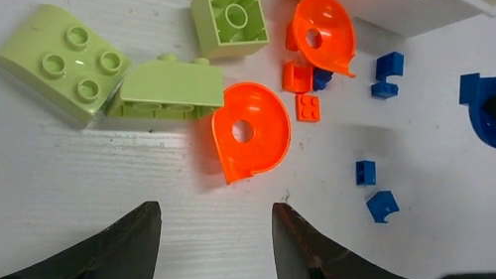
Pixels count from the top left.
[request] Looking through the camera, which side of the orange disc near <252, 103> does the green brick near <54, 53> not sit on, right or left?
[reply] right
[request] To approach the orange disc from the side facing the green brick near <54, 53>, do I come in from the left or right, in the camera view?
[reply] left
